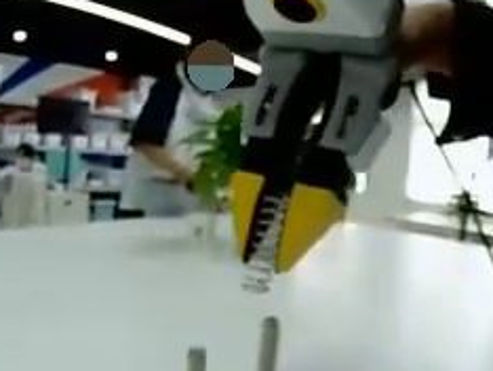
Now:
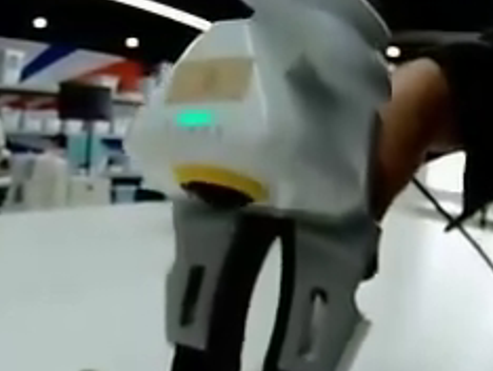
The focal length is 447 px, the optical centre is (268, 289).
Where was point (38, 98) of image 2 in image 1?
[17, 111]
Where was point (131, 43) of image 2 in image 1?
[110, 56]
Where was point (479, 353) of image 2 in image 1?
[466, 365]
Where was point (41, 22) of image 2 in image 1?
[20, 35]
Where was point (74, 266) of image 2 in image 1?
[54, 287]
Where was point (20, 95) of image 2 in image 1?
out of view
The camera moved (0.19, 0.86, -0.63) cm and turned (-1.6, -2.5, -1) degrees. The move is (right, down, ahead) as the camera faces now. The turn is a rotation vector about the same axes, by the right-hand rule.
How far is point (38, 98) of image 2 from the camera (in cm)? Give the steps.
Same point in image 1: (17, 111)
Lens distortion: too large to triangulate
Estimated depth ≈ 409.3 cm
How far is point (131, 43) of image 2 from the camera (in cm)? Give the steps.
Same point in image 1: (110, 56)
Lens distortion: too large to triangulate
Estimated depth ≈ 485.4 cm
